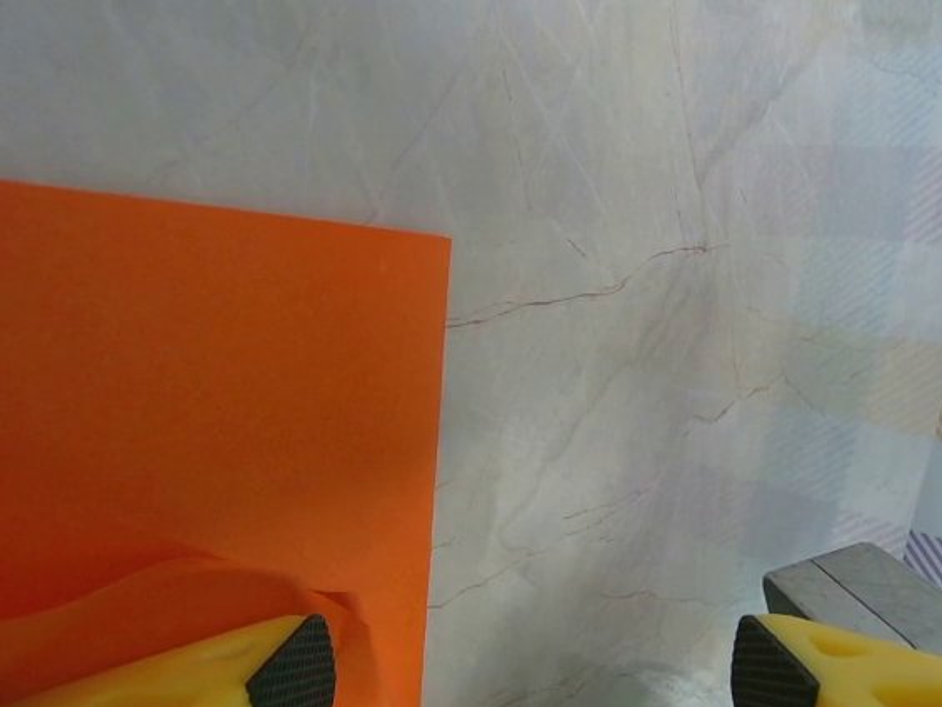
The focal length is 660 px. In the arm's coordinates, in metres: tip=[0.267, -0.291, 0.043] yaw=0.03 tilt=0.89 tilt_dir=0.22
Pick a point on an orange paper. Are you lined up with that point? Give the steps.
Orange paper: pixel (217, 417)
Going straight down, the gripper lands at: (407, 584)
Offset right in the image ≈ -0.027 m
Offset up in the image ≈ 0.037 m
Image right, in the arm's axes = (cos(yaw), sin(yaw)) = (cos(0.03), sin(0.03)) = (1.000, 0.030)
Image up, in the arm's axes = (-sin(yaw), cos(yaw)) = (-0.030, 1.000)
Move = offset right × image right + offset up × image up = -0.027 × (1.000, 0.030) + 0.037 × (-0.030, 1.000) = (-0.028, 0.036) m
New position = tip + move = (0.267, -0.291) + (-0.028, 0.036) = (0.239, -0.255) m
Distance to move = √((-0.028)² + 0.036²) = 0.046 m
Lined up (within 0.02 m)? 0.046 ≥ 0.02, so no
